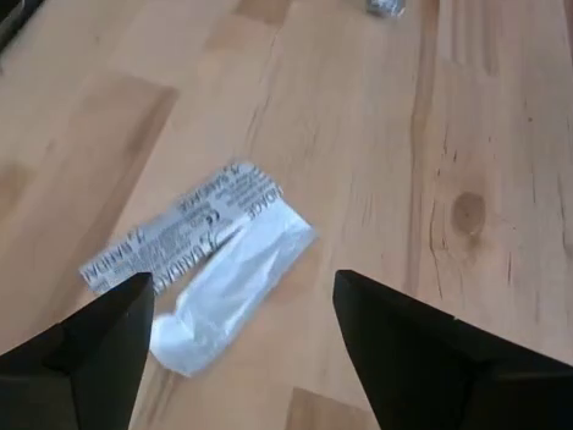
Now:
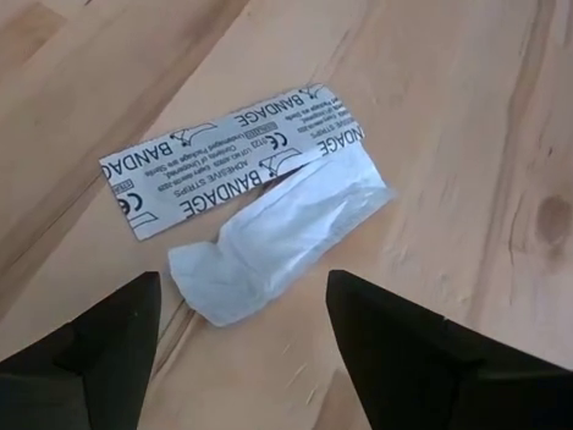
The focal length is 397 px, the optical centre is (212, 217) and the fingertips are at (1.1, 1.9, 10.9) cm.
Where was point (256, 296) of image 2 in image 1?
[215, 346]
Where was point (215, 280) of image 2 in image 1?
[180, 341]
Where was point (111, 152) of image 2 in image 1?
[86, 261]
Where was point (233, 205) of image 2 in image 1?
[186, 278]
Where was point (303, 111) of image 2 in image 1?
[229, 186]
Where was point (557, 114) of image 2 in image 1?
[455, 120]
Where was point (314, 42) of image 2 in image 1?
[229, 126]
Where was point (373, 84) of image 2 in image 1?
[286, 145]
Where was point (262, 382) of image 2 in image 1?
[234, 413]
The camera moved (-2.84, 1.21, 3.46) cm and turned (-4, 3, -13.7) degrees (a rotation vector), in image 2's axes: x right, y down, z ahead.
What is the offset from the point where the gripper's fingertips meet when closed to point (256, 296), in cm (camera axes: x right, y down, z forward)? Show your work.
Match in image 1: (215, 346)
Lens distortion: small
With the camera's turn undone = (215, 346) rotated by (4, -3, 13.7) degrees = (168, 311)
Disparity in x = 168 - 256 = -88 px
Pixels from centre = 168 - 212 = -44 px
Depth = (focal length × move right - pixels from centre × move ahead) / disparity = (397 × (-2.84) - (-44) × 3.46) / (-88) = (-1127.48 - (-152.24)) / (-88) = -975.24 / (-88) = 11.1 cm
Right of the camera = (x - centre x) × depth / focal length = (256 - 212) × 11.1 / 397 = 1.2 cm
Down from the camera = (y - centre y) × depth / focal length = (296 - 217) × 11.1 / 397 = 2.2 cm
From the fingertips = (right, down, depth) - fingertips = (1.2, 2.2, 11.1) - (1.1, 1.9, 10.9) = (0.1, 0.3, 0.2) cm
If I closed now, would that point be between the fingertips? yes
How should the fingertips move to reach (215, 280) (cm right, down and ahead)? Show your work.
Match in image 1: (180, 341)
Lens distortion: small
With the camera's turn undone = (180, 341) rotated by (4, -3, 13.7) degrees = (135, 299)
Disparity in x = 135 - 215 = -80 px
Pixels from centre = 135 - 212 = -77 px
Depth = (focal length × move right - pixels from centre × move ahead) / disparity = (397 × (-2.84) - (-77) × 3.46) / (-80) = (-1127.48 - (-266.42)) / (-80) = -861.06 / (-80) = 10.8 cm
Right of the camera = (x - centre x) × depth / focal length = (215 - 212) × 10.8 / 397 = 0.1 cm
Down from the camera = (y - centre y) × depth / focal length = (280 - 217) × 10.8 / 397 = 1.7 cm
From the fingertips = (right, down, depth) - fingertips = (0.1, 1.7, 10.8) - (1.1, 1.9, 10.9) = (-1.0, -0.2, -0.1) cm
If I closed now, would that point be between the fingertips? yes
